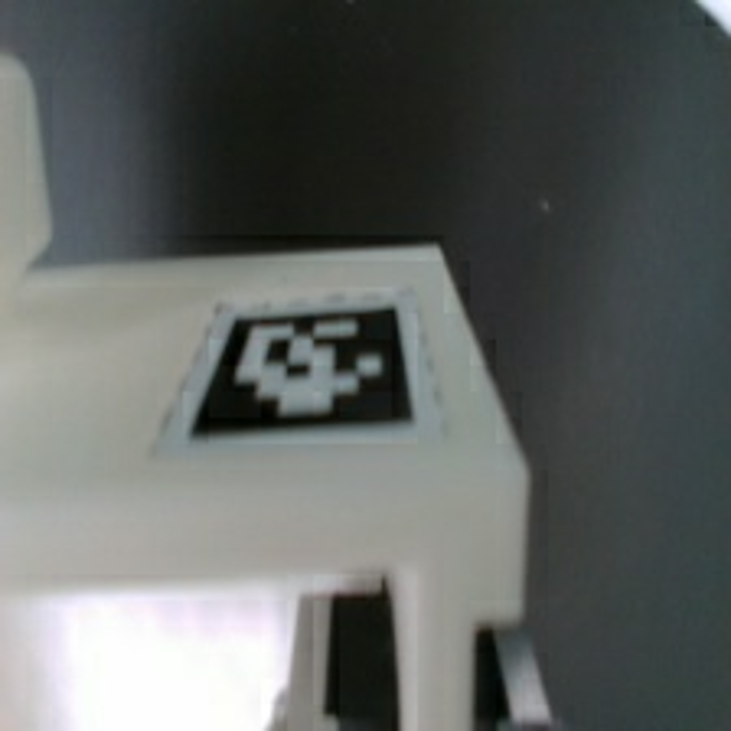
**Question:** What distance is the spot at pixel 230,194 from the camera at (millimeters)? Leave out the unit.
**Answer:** 130

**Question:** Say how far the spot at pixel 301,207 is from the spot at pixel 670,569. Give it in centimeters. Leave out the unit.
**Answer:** 12.6

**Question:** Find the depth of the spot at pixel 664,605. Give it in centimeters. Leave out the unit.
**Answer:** 15.9

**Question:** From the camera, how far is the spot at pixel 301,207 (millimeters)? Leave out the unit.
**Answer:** 132

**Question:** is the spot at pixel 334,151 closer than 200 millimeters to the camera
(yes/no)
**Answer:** yes

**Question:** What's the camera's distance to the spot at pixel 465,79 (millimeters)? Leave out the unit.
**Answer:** 130

